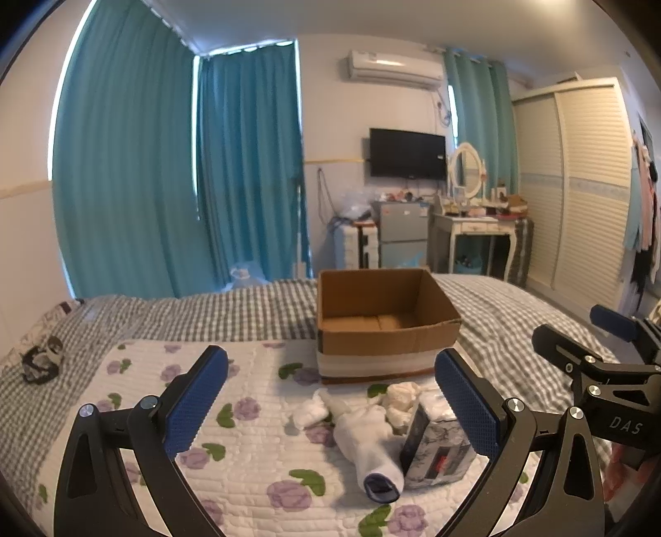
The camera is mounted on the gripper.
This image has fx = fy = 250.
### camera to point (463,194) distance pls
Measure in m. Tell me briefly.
The camera is separated from point (463,194) by 2.02 m.

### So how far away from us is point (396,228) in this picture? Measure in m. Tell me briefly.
The estimated depth of point (396,228) from the camera is 1.83 m.

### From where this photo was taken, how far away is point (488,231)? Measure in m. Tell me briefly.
Point (488,231) appears at a camera distance of 1.81 m.

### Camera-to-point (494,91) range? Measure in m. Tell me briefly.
The camera is separated from point (494,91) by 1.70 m.

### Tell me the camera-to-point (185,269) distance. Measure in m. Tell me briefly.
Measured from the camera, point (185,269) is 1.68 m away.

